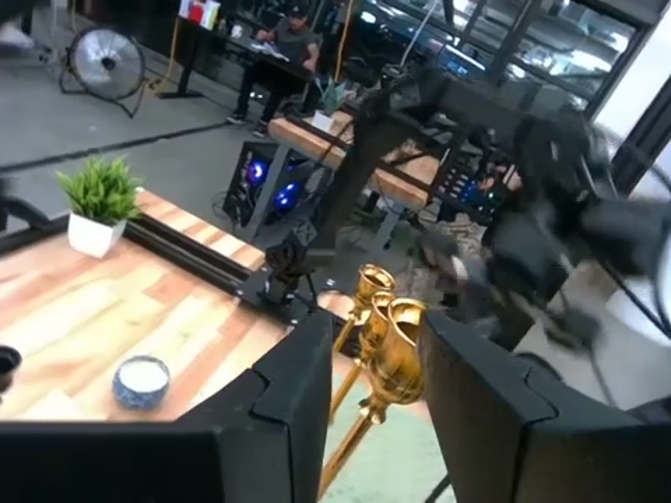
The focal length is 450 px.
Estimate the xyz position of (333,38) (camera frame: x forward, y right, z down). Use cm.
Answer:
(450.2, -2.1, -212.1)

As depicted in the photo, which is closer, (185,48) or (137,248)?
(137,248)

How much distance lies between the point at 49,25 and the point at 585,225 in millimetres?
5871

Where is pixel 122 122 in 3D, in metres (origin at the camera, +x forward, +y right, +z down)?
(4.058, -1.915, -1.162)

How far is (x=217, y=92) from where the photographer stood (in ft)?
18.086

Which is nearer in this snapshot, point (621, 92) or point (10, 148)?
point (10, 148)

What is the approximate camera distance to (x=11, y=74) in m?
4.002

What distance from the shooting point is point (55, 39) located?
467.3cm

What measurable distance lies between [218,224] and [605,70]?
148.10 inches

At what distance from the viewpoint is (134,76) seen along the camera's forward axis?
4.213 m

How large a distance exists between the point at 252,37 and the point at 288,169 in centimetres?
273.8

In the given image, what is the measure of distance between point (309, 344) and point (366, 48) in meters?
4.851

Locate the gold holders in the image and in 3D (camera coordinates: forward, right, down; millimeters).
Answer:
(392, 343), at (161, 20, 33)

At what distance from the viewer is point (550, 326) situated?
1.394 feet

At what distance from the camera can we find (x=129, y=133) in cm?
389.2

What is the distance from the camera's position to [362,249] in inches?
127.86

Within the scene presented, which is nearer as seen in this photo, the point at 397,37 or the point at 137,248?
the point at 137,248

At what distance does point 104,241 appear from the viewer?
762 mm
